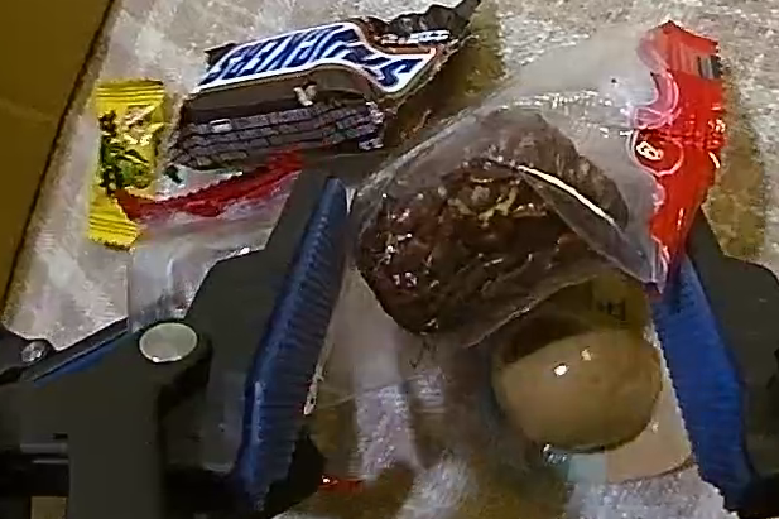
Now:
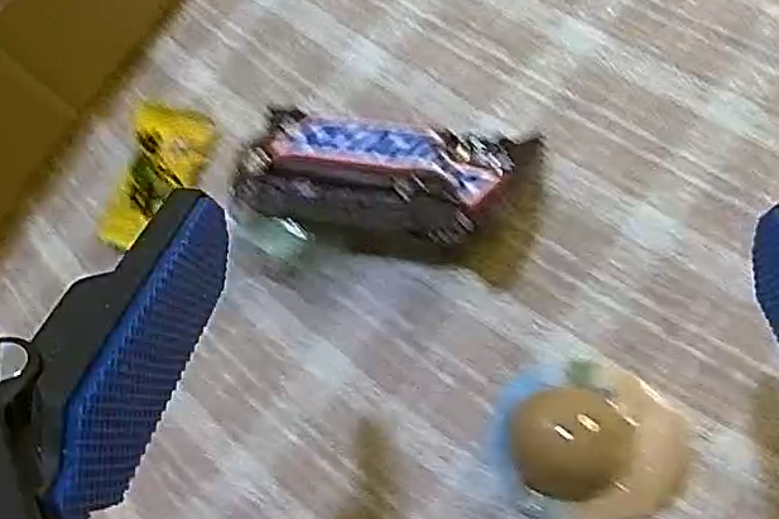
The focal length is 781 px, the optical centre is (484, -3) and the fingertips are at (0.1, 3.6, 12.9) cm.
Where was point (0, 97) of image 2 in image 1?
out of view
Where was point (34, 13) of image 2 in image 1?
out of view
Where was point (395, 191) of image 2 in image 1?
[300, 101]
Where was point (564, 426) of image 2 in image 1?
[558, 364]
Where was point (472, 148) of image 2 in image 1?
[401, 29]
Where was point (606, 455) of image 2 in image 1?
[622, 390]
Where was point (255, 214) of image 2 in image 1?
[189, 168]
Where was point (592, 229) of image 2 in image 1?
[563, 91]
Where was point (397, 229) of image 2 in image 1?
[321, 145]
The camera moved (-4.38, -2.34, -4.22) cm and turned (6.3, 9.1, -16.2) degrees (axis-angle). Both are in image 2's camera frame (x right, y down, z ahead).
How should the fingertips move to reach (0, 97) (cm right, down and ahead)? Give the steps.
Match in image 1: out of view, so can't triangulate
Depth by eye ≈ 20.3 cm
Right of the camera ≈ -14.7 cm
Down from the camera ≈ 3.1 cm
From the fingertips = (right, down, depth) - fingertips = (-14.7, 3.1, 20.3) - (0.1, 3.6, 12.9) = (-14.8, -0.5, 7.4) cm
Between the fingers? no
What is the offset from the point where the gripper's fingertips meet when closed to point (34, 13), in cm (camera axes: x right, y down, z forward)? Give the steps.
Match in image 1: out of view, so can't triangulate
Depth by eye ≈ 20.6 cm
Right of the camera ≈ -13.5 cm
Down from the camera ≈ 0.5 cm
From the fingertips = (right, down, depth) - fingertips = (-13.5, 0.5, 20.6) - (0.1, 3.6, 12.9) = (-13.6, -3.1, 7.7) cm
Between the fingers? no
